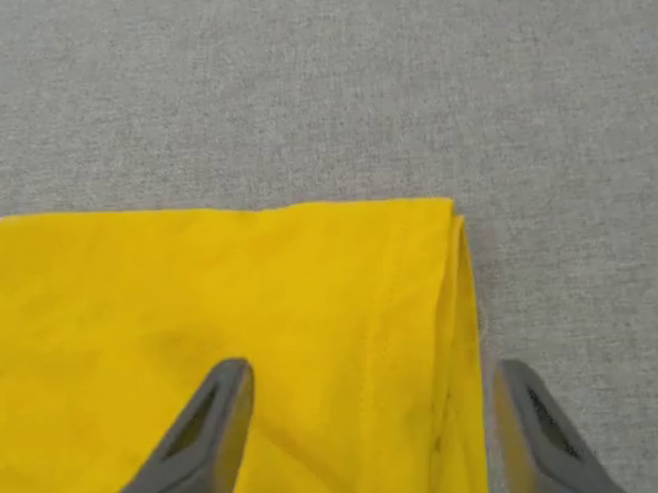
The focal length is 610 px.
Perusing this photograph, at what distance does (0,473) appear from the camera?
5.97 inches

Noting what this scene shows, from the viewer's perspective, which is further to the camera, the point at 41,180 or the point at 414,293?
the point at 41,180

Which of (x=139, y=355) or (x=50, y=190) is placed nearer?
(x=139, y=355)

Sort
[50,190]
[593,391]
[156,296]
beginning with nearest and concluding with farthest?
[593,391] < [156,296] < [50,190]

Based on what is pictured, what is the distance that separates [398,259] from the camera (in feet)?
0.517

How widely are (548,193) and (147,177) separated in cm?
12.9

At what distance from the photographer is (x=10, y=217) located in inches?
7.72

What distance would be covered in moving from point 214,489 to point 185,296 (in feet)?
0.313

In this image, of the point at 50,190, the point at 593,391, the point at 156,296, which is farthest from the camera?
the point at 50,190

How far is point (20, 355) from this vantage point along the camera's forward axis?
171mm

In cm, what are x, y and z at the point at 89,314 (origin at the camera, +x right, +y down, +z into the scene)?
(-6.7, 2.0, 17.5)

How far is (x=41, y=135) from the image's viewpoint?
235 mm

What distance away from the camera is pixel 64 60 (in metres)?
0.261

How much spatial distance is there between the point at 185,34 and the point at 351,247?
0.440ft

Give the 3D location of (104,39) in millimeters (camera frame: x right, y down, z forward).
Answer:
(-88, -81, 264)

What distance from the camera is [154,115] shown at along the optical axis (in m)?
0.229

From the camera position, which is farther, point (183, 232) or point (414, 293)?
point (183, 232)

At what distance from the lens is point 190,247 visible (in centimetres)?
17.9

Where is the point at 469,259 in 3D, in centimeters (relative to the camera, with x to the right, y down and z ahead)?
(3.9, 0.3, 16.7)

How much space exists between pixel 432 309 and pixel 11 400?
115mm

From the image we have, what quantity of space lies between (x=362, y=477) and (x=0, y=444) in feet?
0.316

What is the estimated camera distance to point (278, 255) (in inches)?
6.77
